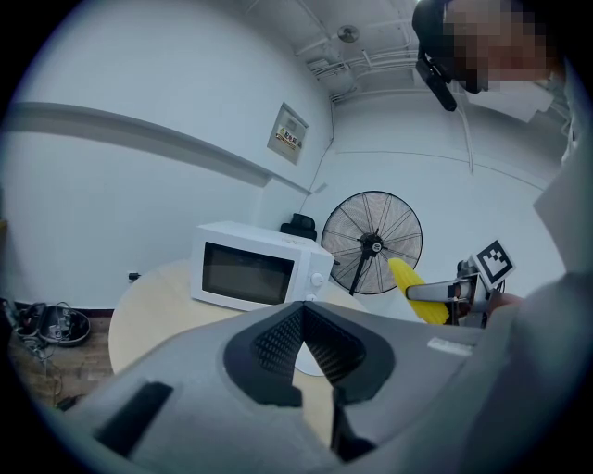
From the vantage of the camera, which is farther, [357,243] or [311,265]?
[357,243]

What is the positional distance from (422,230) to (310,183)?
1.39 m

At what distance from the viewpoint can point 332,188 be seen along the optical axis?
5.652ft

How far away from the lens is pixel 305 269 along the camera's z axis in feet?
1.35

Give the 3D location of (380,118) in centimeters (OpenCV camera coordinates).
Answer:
(105.6, -150.7, 134.1)

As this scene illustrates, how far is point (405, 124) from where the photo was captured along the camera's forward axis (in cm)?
116.0

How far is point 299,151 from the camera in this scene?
150.2cm

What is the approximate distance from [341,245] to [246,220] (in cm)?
95.0

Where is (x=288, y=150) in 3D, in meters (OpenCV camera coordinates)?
(-0.106, -0.926, 1.384)

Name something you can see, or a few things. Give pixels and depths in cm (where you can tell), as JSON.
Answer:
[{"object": "corn cob", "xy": [431, 310]}, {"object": "white microwave", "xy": [257, 266], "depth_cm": 40.4}]

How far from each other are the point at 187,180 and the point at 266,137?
0.79 metres

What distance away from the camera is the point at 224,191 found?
114.4 centimetres

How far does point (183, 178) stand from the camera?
34.04 inches

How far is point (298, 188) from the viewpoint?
1.68 meters

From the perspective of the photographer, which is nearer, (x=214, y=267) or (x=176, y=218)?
(x=214, y=267)

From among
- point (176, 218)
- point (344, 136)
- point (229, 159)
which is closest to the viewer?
point (176, 218)

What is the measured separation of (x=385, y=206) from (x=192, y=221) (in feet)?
4.98

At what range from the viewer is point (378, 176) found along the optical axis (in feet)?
4.54
